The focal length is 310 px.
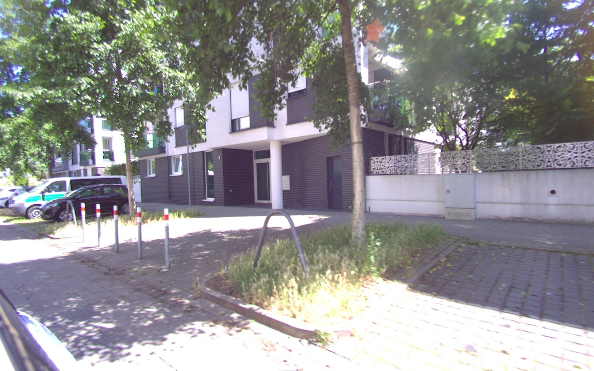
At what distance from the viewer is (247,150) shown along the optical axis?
17.6 m

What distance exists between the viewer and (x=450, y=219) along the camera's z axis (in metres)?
8.56

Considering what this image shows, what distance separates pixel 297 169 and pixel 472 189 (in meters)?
7.70

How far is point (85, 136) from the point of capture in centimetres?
1995

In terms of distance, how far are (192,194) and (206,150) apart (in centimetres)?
279

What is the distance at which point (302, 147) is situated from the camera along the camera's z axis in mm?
14148

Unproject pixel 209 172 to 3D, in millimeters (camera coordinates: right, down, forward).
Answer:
(-4919, -686, 18366)

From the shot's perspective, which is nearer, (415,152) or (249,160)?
(415,152)

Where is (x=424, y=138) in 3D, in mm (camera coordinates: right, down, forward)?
(6814, -2294, 15902)

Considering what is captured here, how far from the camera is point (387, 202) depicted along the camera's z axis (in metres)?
10.5

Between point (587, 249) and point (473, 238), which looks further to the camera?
point (473, 238)

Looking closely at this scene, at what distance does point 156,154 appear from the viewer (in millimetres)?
20098

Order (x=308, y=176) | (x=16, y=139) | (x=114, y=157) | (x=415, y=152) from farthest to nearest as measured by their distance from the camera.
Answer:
1. (x=114, y=157)
2. (x=16, y=139)
3. (x=308, y=176)
4. (x=415, y=152)

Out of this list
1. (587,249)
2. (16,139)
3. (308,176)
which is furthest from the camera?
(16,139)

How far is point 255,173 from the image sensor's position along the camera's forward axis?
58.6 feet

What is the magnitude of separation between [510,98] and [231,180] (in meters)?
12.6

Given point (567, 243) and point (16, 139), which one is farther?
point (16, 139)

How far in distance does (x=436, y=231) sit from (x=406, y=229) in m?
0.64

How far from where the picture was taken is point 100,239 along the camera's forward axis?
8.53m

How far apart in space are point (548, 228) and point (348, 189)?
5.95m

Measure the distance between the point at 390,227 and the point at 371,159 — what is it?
472 cm

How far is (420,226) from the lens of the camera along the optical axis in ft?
22.6

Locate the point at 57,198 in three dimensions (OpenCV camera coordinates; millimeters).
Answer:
(-10389, 620, 13645)
